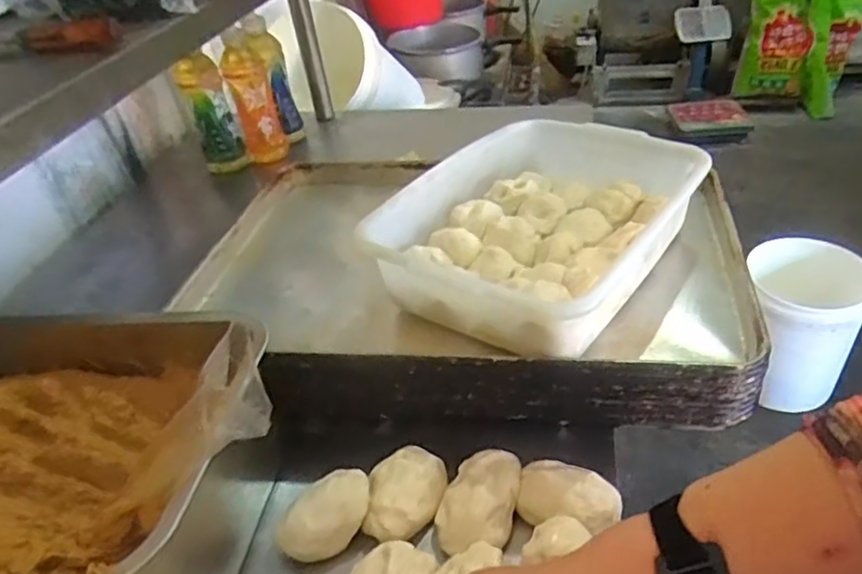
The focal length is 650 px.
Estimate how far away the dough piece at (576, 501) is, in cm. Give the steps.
Opposite edges: (518, 490), (622, 505)
Physical size ≈ 9.2 cm
Size in pixels = sqrt((622 - 518)^2 + (505 - 490)^2) = 105 px
Depth = focal length * physical size / size in pixels = 650 * 9.2 / 105 = 57.0 cm
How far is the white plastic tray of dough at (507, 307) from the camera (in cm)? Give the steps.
Opposite edges: (354, 230), (681, 230)
Physical size ≈ 36.0 cm
Size in pixels = 681 - 354 = 327 px
Depth = focal length * physical size / size in pixels = 650 * 36.0 / 327 = 71.6 cm
